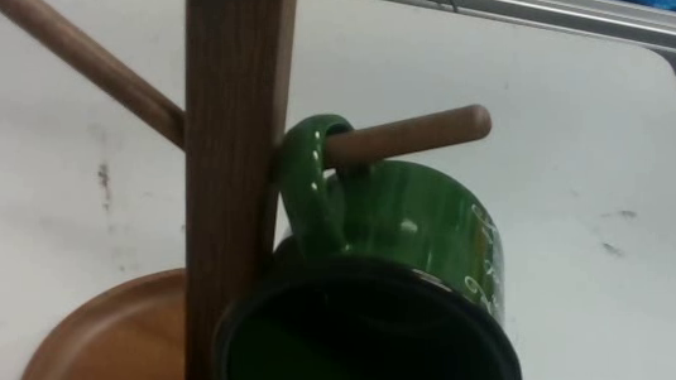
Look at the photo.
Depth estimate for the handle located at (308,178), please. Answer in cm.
20.5 centimetres
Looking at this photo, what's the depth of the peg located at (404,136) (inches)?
8.1 inches
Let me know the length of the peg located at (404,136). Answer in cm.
4.7 centimetres
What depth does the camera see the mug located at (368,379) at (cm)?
26.4 centimetres
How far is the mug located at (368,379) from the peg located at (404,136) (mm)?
95 millimetres
